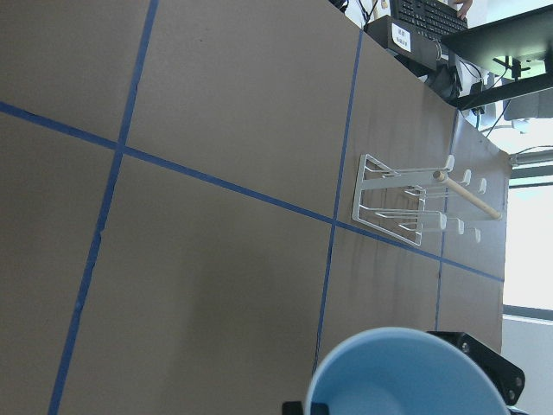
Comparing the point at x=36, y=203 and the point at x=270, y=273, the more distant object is the point at x=270, y=273.
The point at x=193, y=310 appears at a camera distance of 53.5 cm.
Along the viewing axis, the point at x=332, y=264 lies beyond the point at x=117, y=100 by 23.7 cm.
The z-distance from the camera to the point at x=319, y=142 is 71.1 cm.
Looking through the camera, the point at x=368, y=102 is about 81.2 cm away.
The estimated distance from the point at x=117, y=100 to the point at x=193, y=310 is 28.2 cm.
